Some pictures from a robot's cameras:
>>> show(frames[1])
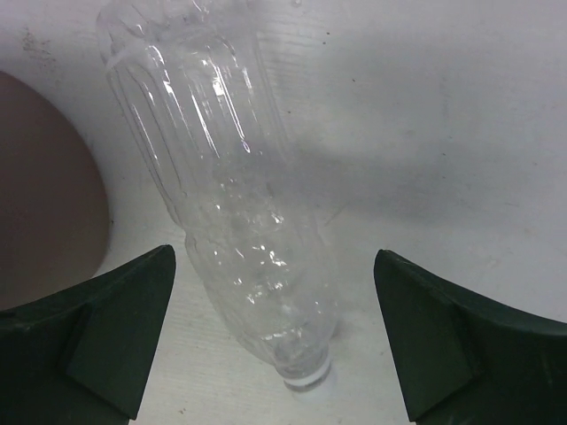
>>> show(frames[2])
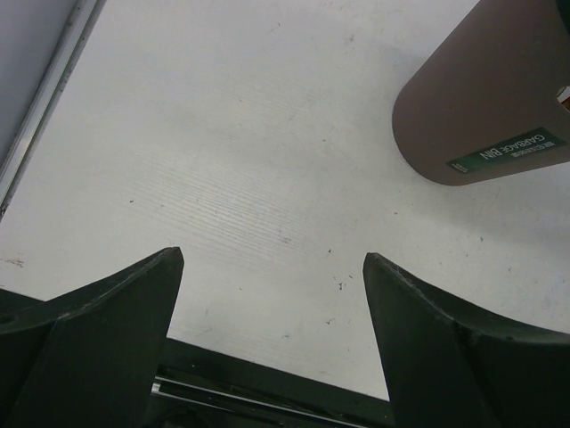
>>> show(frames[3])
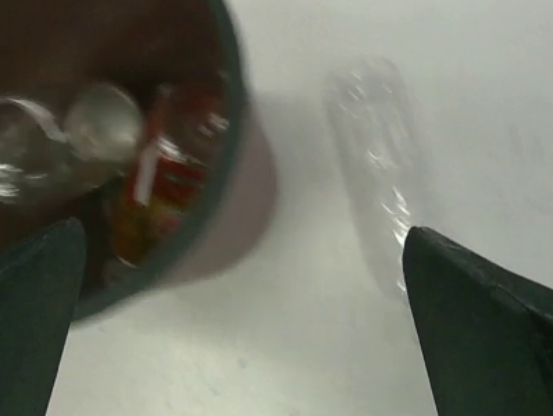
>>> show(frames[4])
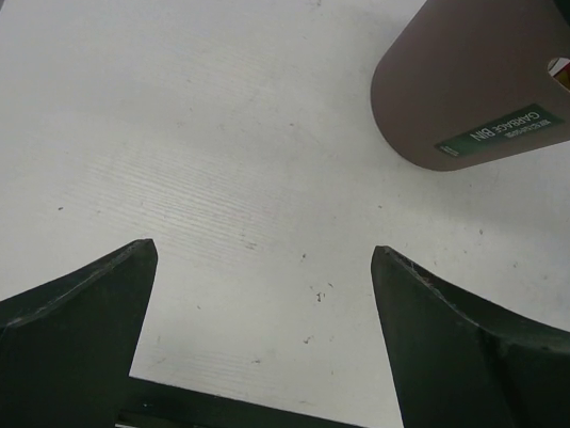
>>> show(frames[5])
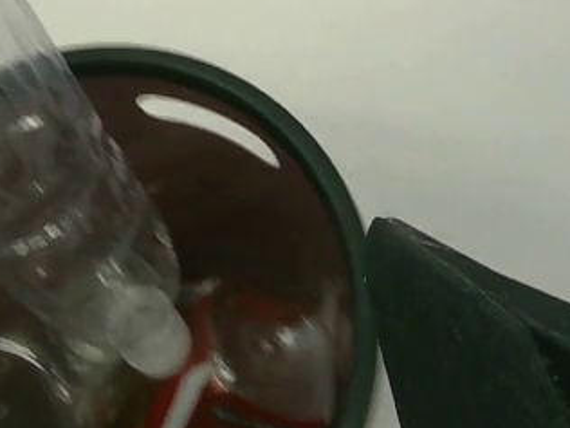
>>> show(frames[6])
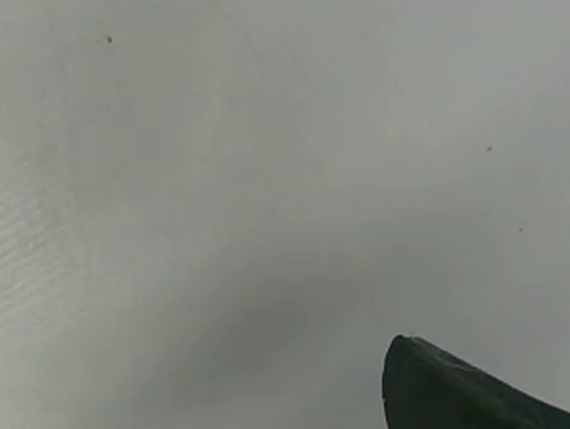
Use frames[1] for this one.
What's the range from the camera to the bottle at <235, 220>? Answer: 19.2 centimeters from the camera.
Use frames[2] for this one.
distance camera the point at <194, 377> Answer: 37.0 centimeters.
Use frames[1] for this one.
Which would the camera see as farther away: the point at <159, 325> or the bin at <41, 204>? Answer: It's the bin at <41, 204>.
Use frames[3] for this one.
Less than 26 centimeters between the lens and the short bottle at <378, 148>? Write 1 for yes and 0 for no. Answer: 0
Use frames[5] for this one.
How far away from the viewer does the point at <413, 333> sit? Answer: Estimated at 12.8 centimeters.
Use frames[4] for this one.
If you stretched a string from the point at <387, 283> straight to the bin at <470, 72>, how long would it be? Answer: Roughly 23.4 centimeters in a straight line.
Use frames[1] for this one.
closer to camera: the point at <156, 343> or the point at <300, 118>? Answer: Closer: the point at <156, 343>
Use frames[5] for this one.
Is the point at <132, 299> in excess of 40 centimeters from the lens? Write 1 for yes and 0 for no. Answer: 0
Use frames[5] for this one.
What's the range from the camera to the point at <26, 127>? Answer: It's 20.6 centimeters away.
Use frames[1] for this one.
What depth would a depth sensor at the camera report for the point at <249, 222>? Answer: It's about 19.2 centimeters away.
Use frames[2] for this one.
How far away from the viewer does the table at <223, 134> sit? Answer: 40.4 centimeters.
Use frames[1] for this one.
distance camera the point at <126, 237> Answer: About 21.6 centimeters.
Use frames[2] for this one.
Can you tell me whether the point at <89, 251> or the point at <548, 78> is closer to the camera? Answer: The point at <548, 78> is in front.
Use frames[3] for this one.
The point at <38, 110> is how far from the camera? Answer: Depth: 31.8 centimeters.
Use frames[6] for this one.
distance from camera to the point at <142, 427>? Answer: That's 28.8 centimeters.
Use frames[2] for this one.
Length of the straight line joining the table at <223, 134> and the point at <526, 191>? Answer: It comes to 40.8 centimeters.
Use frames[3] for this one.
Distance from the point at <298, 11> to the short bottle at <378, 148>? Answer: Roughly 13.9 centimeters in a straight line.
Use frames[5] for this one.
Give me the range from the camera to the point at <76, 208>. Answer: Depth: 22.8 centimeters.
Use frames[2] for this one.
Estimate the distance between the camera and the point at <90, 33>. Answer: Estimated at 39.2 centimeters.
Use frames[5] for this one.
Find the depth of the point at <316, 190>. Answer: Estimated at 23.5 centimeters.
